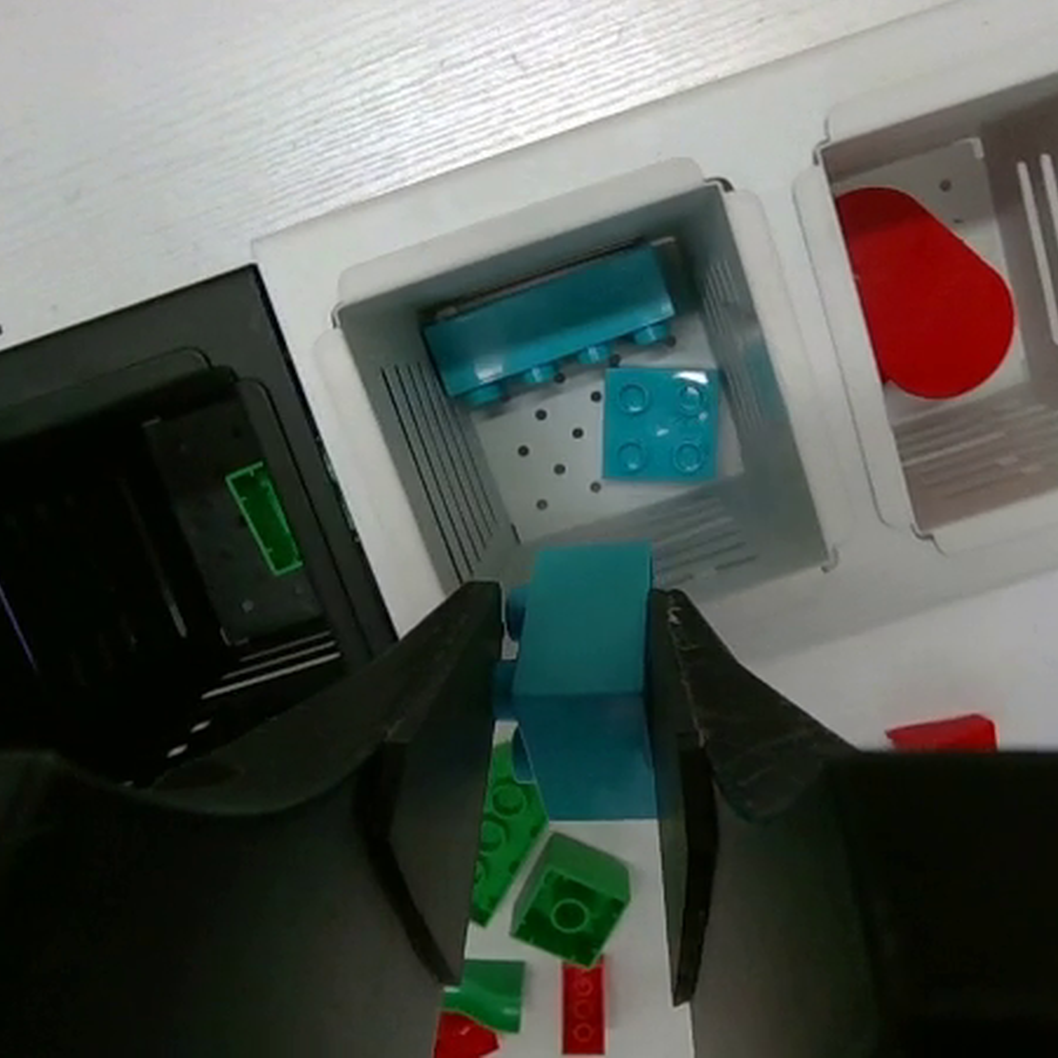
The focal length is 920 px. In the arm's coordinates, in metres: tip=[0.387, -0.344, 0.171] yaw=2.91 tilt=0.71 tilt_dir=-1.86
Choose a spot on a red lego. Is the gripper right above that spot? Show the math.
Red lego: at (580, 981)
Spot straight below the gripper: (573, 607)
Offset right in the picture ~ 0.001 m
Offset up in the picture ~ -0.189 m
Picture right, in the arm's axes = (cos(yaw), sin(yaw)) = (cos(2.91), sin(2.91)) = (-0.973, 0.230)
Picture up, in the arm's axes = (-sin(yaw), cos(yaw)) = (-0.230, -0.973)
Move = offset right * picture right + offset up * picture up = 0.001 * (-0.973, 0.230) + (-0.189) * (-0.230, -0.973) = (0.042, 0.184) m
Goal = tip + move = (0.387, -0.344) + (0.042, 0.184) = (0.429, -0.160) m
Distance to move = sqrt(0.042**2 + 0.184**2) = 0.189 m
Lined up (within 0.02 m)? 0.189 >= 0.02, so no
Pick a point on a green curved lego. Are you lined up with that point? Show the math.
Green curved lego: at (512, 805)
Spot straight below the gripper: (573, 607)
Offset right in the picture ~ -0.022 m
Offset up in the picture ~ -0.117 m
Picture right, in the arm's axes = (cos(yaw), sin(yaw)) = (cos(2.91), sin(2.91)) = (-0.973, 0.230)
Picture up, in the arm's axes = (-sin(yaw), cos(yaw)) = (-0.230, -0.973)
Move = offset right * picture right + offset up * picture up = -0.022 * (-0.973, 0.230) + (-0.117) * (-0.230, -0.973) = (0.048, 0.109) m
Goal = tip + move = (0.387, -0.344) + (0.048, 0.109) = (0.435, -0.235) m
Distance to move = sqrt(0.048**2 + 0.109**2) = 0.119 m
Lined up (within 0.02 m)? 0.119 >= 0.02, so no
